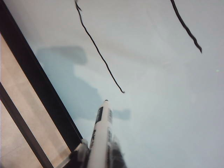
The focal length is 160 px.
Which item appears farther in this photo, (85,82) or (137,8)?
(85,82)

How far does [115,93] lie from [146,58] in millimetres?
76

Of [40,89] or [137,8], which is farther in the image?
[40,89]

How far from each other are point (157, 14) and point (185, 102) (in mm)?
101

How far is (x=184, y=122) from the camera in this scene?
0.192m

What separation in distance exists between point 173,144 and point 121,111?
0.084 metres

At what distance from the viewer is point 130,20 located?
0.598 ft

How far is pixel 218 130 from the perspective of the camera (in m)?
0.171

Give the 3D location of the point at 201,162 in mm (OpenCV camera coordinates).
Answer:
(108, 98, 197)

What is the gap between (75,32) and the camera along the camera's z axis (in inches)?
9.52

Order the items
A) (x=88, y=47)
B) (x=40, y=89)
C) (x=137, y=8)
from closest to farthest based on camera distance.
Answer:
(x=137, y=8) < (x=88, y=47) < (x=40, y=89)

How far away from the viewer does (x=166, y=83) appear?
0.188m

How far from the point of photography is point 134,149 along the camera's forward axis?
260 millimetres

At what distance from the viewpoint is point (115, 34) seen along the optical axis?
0.200 meters

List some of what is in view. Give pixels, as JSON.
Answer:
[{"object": "pen", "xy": [101, 137]}]

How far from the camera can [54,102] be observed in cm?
34.1

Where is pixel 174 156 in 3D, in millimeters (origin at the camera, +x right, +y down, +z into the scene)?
(82, 99, 218)

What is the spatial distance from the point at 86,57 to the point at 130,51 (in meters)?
0.079
